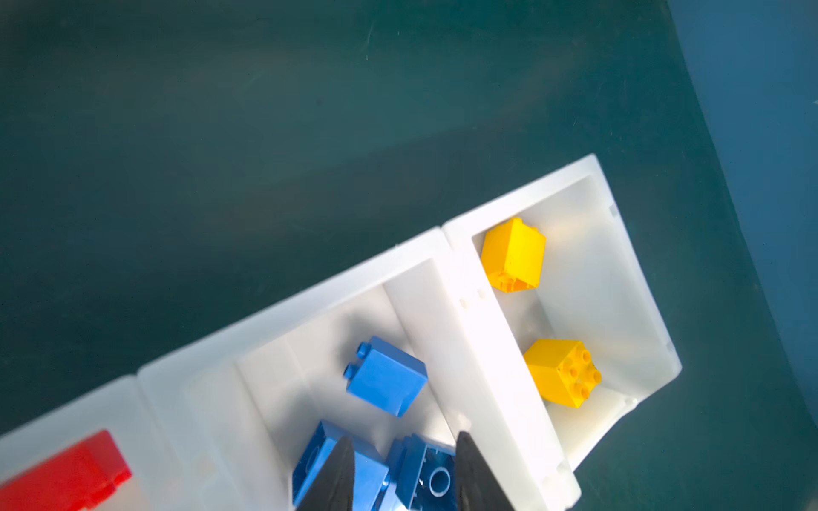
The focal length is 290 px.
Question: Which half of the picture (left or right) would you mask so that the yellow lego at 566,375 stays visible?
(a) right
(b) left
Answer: b

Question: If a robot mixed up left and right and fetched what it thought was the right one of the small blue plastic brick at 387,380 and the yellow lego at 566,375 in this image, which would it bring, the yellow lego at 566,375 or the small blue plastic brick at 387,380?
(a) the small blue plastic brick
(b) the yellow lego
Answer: a

